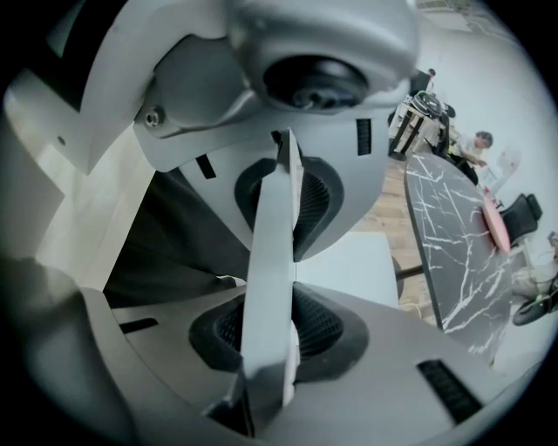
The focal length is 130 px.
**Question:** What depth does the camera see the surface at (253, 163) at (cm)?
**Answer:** approx. 9.0 cm

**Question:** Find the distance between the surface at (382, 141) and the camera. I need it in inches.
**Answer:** approx. 3.4 in

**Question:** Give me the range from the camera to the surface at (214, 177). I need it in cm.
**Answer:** approx. 9.0 cm

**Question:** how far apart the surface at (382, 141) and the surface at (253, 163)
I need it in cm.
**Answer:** approx. 11.0 cm

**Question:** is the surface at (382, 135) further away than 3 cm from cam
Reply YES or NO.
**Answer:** YES

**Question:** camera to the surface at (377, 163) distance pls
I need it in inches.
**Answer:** approx. 3.5 in

